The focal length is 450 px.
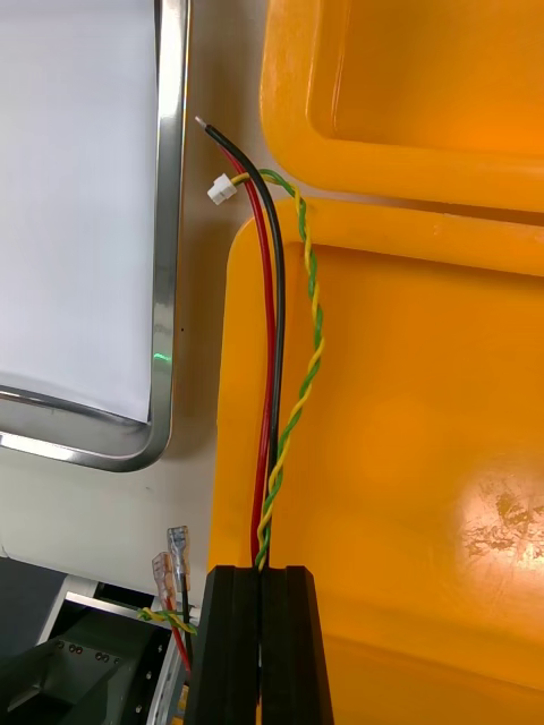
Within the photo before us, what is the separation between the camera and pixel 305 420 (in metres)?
0.251

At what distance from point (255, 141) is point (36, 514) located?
29.6cm

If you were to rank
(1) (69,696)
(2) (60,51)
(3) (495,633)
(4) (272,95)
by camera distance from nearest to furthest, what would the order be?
(4) (272,95) → (2) (60,51) → (3) (495,633) → (1) (69,696)

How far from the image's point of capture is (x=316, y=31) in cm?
13.2

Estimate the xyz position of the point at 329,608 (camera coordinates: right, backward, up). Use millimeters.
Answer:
(45, -298, -166)

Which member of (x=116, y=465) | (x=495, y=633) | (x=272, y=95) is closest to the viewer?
(x=272, y=95)

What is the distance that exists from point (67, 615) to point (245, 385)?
58.5 centimetres

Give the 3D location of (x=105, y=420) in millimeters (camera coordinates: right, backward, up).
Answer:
(-95, -271, -36)

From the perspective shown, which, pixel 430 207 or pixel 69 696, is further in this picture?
pixel 69 696

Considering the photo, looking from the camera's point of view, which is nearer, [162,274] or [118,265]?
[162,274]

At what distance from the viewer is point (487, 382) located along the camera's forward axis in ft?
0.736

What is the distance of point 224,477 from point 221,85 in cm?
17.6

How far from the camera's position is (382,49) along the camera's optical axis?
0.600 feet

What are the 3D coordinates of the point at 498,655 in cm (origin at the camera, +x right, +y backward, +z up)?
(15.2, -28.5, -19.0)

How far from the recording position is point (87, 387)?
0.270 metres

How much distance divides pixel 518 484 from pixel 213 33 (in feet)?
0.882

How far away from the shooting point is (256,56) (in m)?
0.193

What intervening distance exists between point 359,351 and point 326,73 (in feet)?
0.409

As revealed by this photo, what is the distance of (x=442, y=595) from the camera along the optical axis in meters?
0.277

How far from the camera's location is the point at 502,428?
0.232 metres

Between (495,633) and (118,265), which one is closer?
(118,265)

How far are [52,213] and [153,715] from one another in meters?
0.584

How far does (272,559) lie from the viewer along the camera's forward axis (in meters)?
0.292
